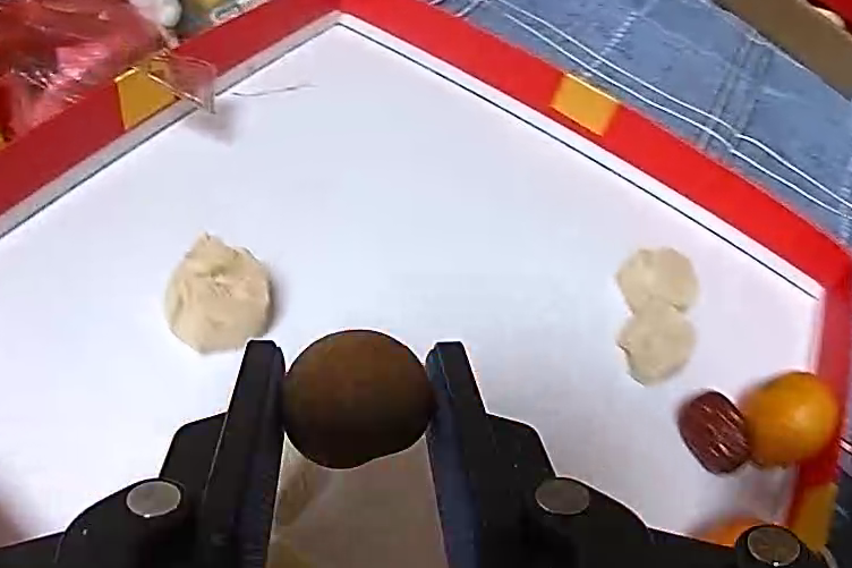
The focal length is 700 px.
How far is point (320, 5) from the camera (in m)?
0.306
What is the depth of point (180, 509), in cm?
7.7
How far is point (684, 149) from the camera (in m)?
0.260
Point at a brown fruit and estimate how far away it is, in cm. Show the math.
Location: (357, 388)
Opposite edges: (331, 335), (376, 457)
Apparent size = √((376 - 331)² + (457 - 335)²) = 130 px
Physical size ≈ 2.1 cm
Depth = focal length · physical size / apparent size = 700 · 2.1 / 130 = 11.3 cm
